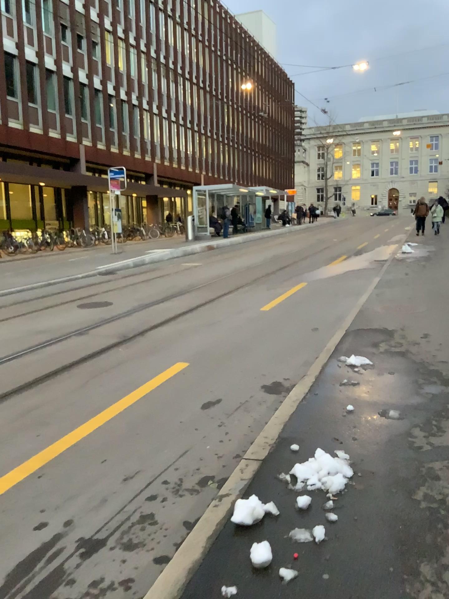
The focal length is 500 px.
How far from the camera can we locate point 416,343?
16.3 feet

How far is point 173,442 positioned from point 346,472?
4.29 feet

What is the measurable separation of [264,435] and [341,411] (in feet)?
2.09

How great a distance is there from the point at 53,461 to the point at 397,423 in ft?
7.73

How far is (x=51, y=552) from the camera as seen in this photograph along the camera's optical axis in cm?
248

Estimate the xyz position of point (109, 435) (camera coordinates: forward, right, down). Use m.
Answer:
(3.76, -0.86, 1.07)

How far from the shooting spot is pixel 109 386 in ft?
15.9

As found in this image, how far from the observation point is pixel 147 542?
252cm

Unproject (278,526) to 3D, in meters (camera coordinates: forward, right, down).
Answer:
(2.40, 0.26, 1.12)

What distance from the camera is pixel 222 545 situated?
2.32m

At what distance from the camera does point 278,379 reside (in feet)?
15.7

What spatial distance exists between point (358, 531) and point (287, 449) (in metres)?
0.89

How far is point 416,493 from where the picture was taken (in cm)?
259

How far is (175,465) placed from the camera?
325 centimetres

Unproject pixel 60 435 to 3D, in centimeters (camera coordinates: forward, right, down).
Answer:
(378, -123, 108)

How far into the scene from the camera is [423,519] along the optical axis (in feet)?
7.84
